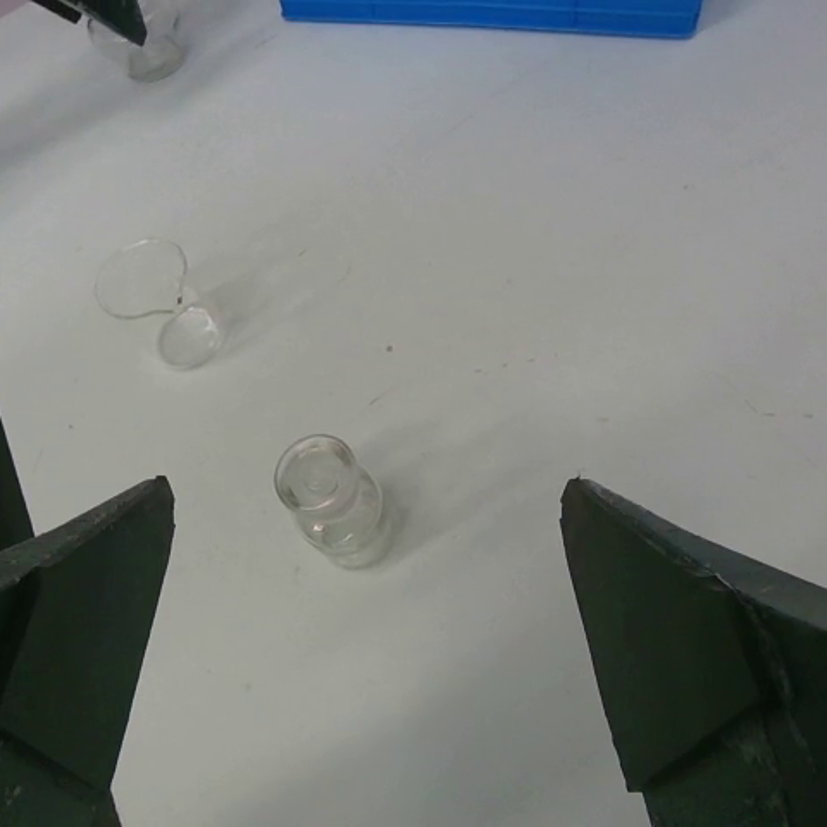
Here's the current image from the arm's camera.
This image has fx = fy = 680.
<question>Depth reading at the vial at x=335, y=500? Reply in plain English.</question>
<answer>29.4 cm, roughly.</answer>
<question>To pick up the vial at x=335, y=500, how wide is it across? Reply in plain English.</question>
<answer>Roughly 4.0 cm.</answer>
